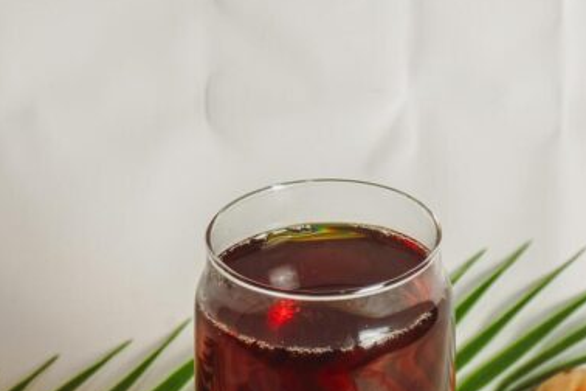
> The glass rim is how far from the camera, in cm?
82.3 centimetres.
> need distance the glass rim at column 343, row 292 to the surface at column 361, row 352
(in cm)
1.7 centimetres.
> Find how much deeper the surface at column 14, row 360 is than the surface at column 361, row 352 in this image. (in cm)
21.6 centimetres.
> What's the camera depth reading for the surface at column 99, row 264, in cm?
105.6 centimetres.
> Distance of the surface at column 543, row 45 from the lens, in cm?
105.9 centimetres.
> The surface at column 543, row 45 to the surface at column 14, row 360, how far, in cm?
20.8 centimetres.
